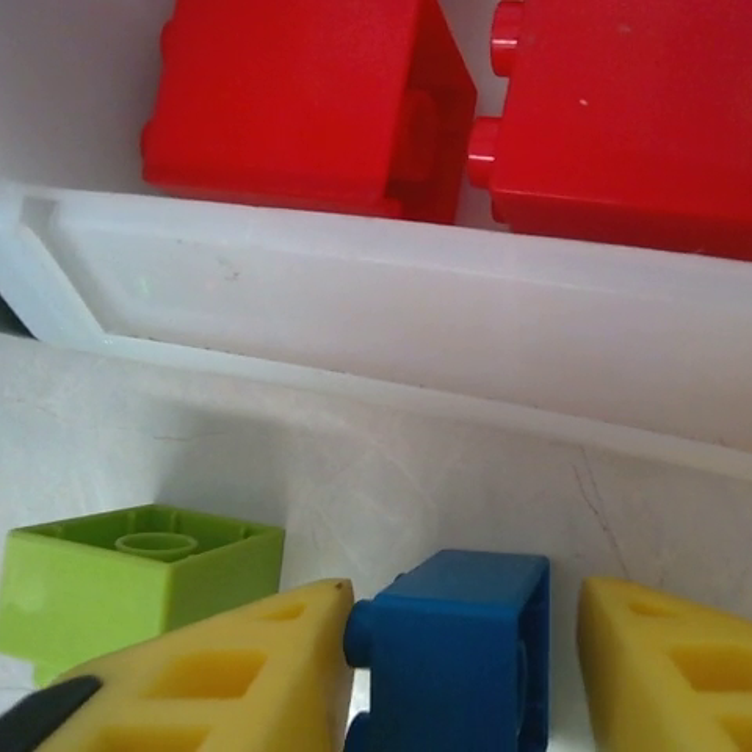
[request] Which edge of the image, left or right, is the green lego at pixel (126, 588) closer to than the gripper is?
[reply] left
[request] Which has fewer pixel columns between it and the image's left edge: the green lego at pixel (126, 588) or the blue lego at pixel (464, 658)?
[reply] the green lego
